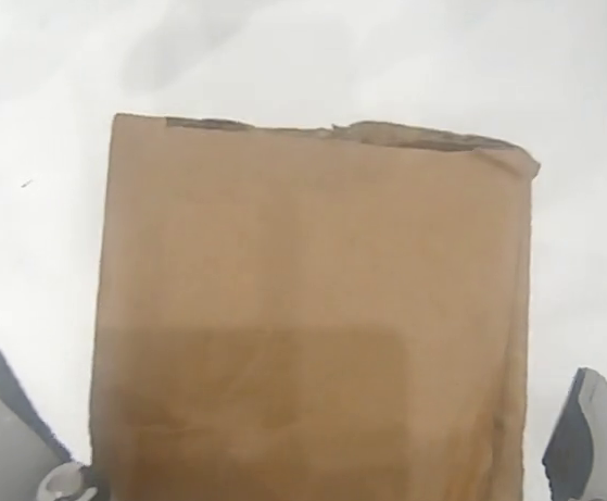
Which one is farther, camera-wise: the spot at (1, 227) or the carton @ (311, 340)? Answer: The spot at (1, 227), by depth.
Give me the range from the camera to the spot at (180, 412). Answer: Approximately 3.8 inches.
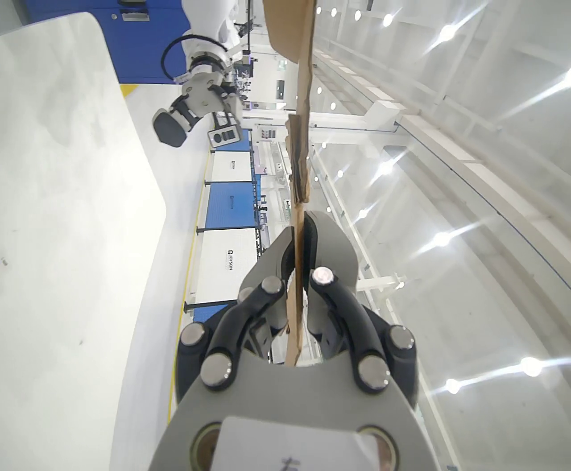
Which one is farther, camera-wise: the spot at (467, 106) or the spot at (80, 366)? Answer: The spot at (467, 106), by depth.
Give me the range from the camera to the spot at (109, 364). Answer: Approximately 16.8 inches.
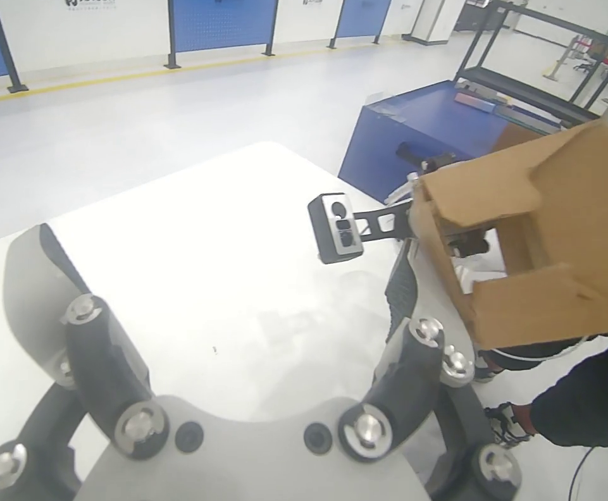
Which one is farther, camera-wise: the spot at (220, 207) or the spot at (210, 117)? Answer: The spot at (210, 117), by depth.
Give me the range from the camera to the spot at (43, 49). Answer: Approximately 79.1 inches.
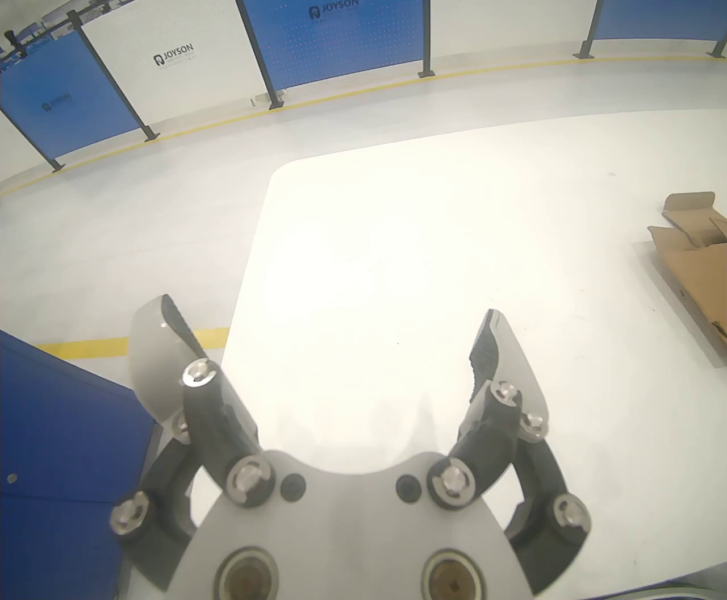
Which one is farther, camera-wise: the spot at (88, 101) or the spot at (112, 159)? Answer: The spot at (112, 159), by depth.
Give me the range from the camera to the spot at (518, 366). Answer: Approximately 3.7 inches.
